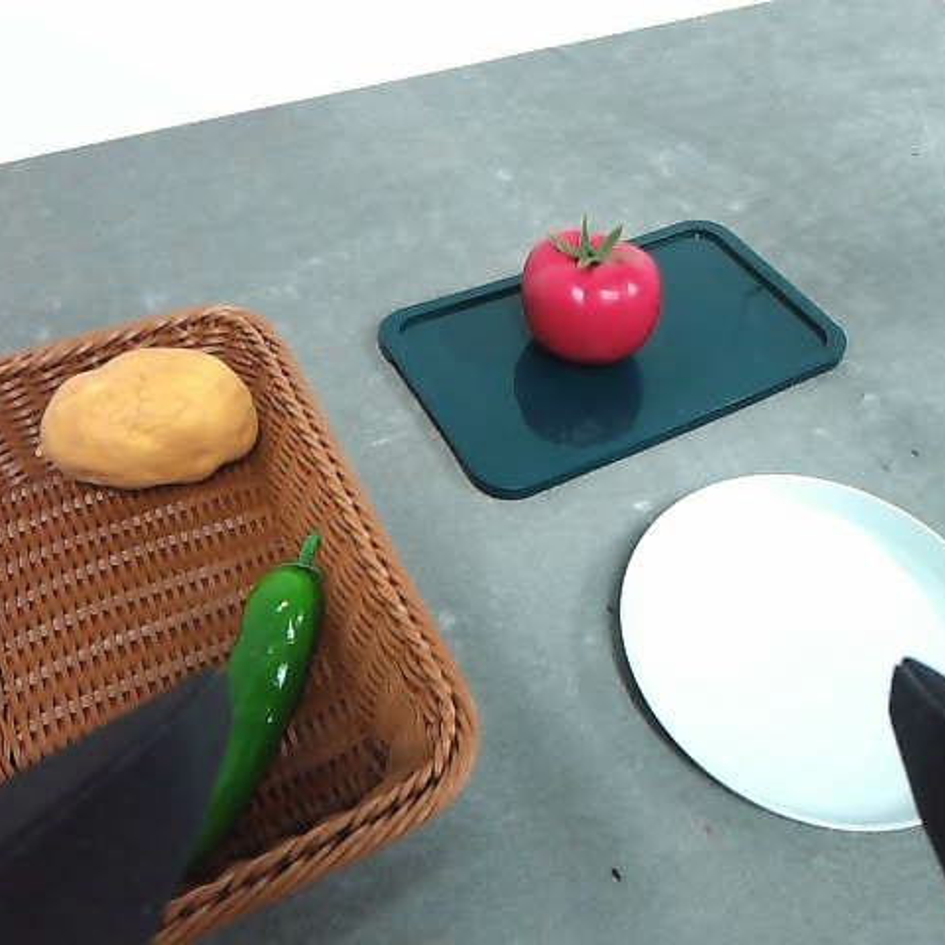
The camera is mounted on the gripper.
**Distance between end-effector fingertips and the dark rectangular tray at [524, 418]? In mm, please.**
Around 397 millimeters.

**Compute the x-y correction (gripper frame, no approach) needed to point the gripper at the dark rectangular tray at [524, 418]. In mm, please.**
Left: 24 millimeters, then down: 79 millimeters.

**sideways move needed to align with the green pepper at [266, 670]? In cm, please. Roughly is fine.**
Left: 12 centimeters.

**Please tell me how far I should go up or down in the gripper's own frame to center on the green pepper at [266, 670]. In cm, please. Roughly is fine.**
Down: 13 centimeters.

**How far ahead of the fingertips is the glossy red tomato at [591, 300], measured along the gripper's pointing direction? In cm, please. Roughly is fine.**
Around 40 centimeters.

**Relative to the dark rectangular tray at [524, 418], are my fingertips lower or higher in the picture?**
Lower.

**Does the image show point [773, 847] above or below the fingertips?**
Below.

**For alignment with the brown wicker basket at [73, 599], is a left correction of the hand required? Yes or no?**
Yes.

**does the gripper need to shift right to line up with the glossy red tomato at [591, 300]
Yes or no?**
Yes.

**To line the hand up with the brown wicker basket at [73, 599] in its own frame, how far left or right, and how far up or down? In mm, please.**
Left: 223 millimeters, then down: 125 millimeters.

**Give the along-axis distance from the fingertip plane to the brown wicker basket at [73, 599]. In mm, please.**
Around 257 millimeters.

